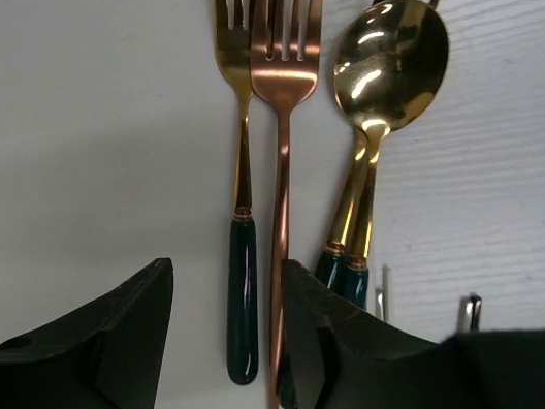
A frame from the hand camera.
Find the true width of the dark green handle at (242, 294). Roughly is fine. Probably around 13 millimetres.
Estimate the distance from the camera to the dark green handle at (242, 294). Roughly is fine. 182 millimetres or so.
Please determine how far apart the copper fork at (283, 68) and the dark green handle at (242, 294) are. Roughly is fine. I get 97 millimetres.
